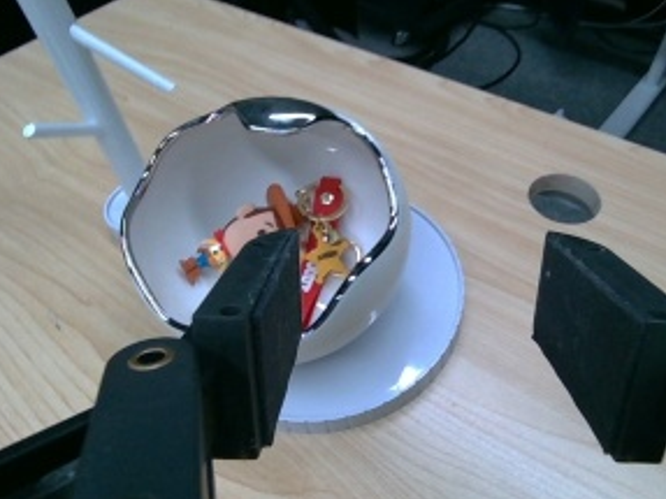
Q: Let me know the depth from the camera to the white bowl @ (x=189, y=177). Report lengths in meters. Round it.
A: 0.28
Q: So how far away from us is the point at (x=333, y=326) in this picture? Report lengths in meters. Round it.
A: 0.22
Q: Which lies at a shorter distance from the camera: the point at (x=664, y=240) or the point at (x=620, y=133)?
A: point at (x=664, y=240)
